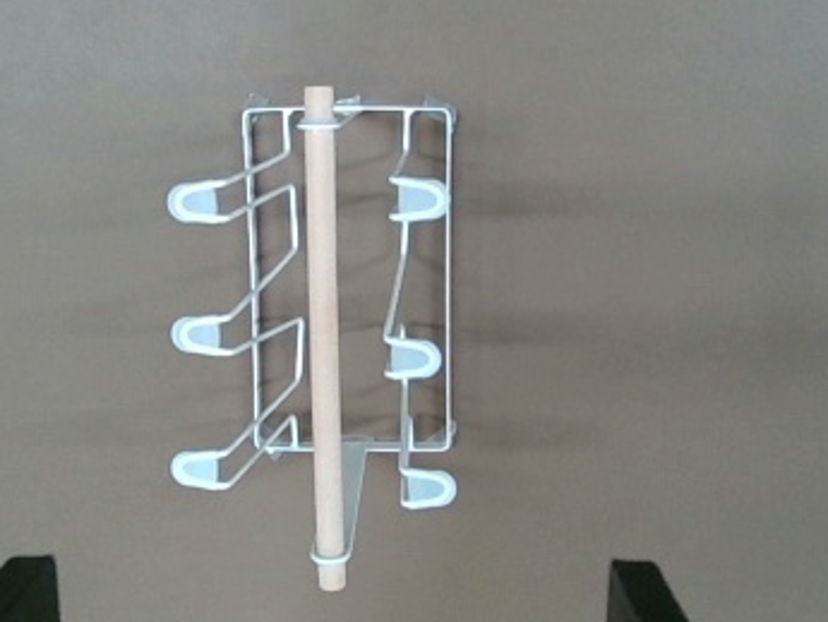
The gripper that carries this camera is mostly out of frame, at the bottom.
Question: Where does the cup holder @ x=418, y=361 sit laterally compared with the fingertips in centimeters? A rough figure will do.
Answer: Measured left/right from the fingertips, the cup holder @ x=418, y=361 sits 2 cm to the right.

Question: Determine the axial distance between the fingertips and the cup holder @ x=418, y=361. Measure in centimeters. A rough figure will do.
Answer: The remaining forward travel before the fingers are even with the cup holder @ x=418, y=361 is 30 cm.

